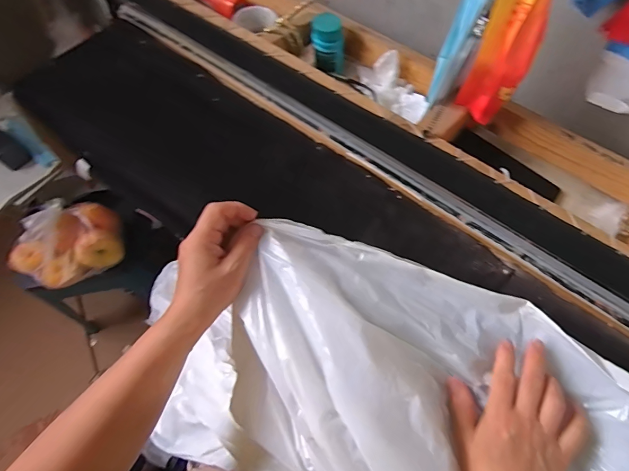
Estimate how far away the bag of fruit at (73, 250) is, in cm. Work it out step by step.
Edge pixels: (8, 254), (125, 254)
Real span ≈ 25.2 cm
Span in the image = 125 − 8 = 117 px
Focal length ≈ 370 px
Depth = focal length × real span / span in the image = 370 × 25.2 / 117 = 79.7 cm
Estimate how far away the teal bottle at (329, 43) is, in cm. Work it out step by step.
Edge pixels: (328, 12), (328, 72)
Real span ≈ 9.4 cm
Span in the image = 72 − 12 = 60 px
Depth = focal length × real span / span in the image = 370 × 9.4 / 60 = 58.0 cm
